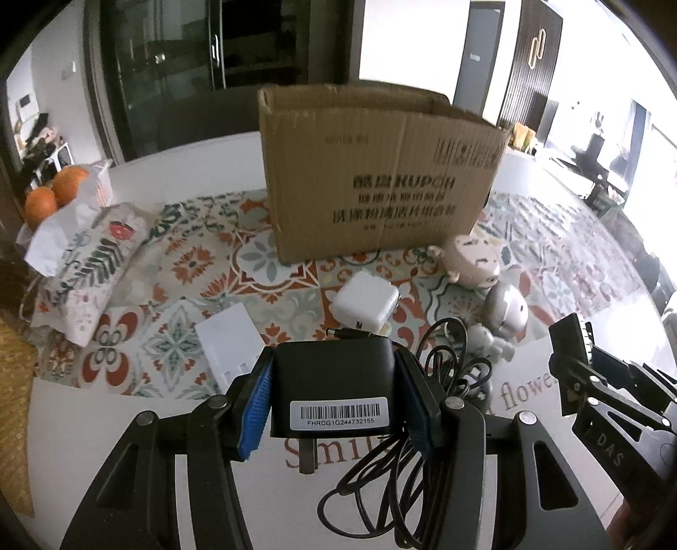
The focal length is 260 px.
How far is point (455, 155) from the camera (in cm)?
19.4
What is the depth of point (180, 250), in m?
0.272
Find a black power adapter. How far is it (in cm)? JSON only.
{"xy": [334, 388], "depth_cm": 9.4}
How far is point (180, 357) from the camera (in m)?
0.194
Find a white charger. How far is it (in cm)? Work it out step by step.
Location: (365, 302)
Edges: (340, 290), (390, 315)
Apparent span = sqrt((390 - 340)^2 + (315 - 290)^2) = 56 px
True span ≈ 4.5 cm
Distance = focal length * true span / apparent span = 260 * 4.5 / 56 = 20.9 cm
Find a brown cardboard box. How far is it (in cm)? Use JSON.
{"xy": [367, 169], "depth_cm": 19.2}
